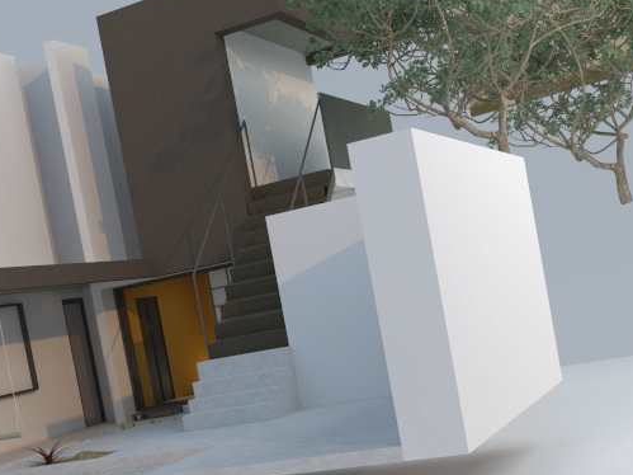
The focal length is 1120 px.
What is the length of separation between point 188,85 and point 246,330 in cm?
396

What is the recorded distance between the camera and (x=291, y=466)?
28.0ft

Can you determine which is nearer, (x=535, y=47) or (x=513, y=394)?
(x=513, y=394)

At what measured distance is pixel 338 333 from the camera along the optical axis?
1268cm

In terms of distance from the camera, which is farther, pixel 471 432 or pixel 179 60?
pixel 179 60

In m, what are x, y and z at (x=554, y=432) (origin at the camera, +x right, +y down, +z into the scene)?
(2.67, 2.19, 12.70)

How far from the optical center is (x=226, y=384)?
41.9ft

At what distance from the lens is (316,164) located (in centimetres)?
1832

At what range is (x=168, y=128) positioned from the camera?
1581 cm

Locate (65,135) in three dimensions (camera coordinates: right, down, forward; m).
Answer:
(-3.75, -1.53, 16.77)

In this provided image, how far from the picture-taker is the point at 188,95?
51.5 feet

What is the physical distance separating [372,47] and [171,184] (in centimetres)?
340

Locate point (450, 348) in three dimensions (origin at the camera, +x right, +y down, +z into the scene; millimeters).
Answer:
(960, 798, 8124)

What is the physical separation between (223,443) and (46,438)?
20.5 feet

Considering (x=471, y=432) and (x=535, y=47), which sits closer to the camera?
(x=471, y=432)

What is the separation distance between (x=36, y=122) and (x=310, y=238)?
7.01 metres

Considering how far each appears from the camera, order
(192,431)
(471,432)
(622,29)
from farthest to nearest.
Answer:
(622,29), (192,431), (471,432)

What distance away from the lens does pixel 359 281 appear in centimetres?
1259

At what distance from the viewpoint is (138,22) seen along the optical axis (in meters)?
16.0

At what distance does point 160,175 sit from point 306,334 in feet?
13.7

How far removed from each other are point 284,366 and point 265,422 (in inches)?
37.4

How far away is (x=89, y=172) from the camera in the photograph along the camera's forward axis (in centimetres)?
1703

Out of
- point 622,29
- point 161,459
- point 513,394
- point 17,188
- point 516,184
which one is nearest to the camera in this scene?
point 513,394
